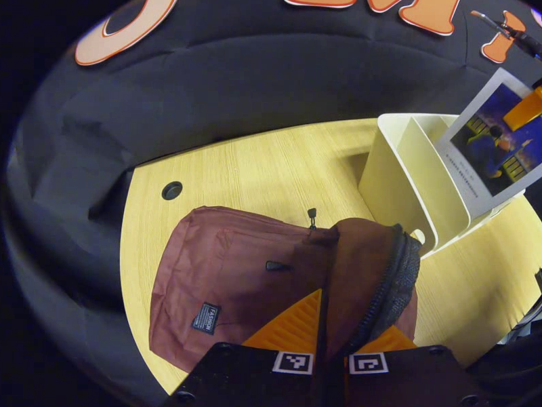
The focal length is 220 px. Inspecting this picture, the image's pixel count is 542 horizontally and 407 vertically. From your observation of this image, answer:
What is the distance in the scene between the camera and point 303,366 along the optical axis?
0.193 feet

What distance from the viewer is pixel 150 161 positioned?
1.875 ft

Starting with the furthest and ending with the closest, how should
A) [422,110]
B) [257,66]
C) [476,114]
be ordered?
1. [422,110]
2. [257,66]
3. [476,114]

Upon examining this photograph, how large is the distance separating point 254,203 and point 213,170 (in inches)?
6.13

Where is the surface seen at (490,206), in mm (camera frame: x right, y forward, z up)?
(330, 205, -2)

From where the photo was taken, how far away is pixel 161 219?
46.2cm

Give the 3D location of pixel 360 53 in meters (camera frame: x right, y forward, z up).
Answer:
(0.149, 0.307, 0.345)

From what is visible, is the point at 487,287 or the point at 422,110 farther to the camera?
the point at 422,110

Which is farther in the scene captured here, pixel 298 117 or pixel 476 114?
pixel 298 117

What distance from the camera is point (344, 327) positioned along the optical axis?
0.087 metres

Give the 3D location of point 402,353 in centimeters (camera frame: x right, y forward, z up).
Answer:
(4.7, 5.4, -6.9)

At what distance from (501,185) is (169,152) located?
0.717 meters

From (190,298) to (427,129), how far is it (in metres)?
0.530

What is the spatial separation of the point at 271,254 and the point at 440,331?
1.200ft

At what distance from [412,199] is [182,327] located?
382 mm

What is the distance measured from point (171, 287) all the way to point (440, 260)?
493 mm

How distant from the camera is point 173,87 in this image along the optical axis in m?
0.332

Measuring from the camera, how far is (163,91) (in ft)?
1.091

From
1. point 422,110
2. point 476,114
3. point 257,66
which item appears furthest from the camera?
point 422,110

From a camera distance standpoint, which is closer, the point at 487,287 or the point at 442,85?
the point at 487,287

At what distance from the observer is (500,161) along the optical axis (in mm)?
172

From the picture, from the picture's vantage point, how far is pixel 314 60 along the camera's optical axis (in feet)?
1.072

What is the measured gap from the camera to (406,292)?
8.9 cm
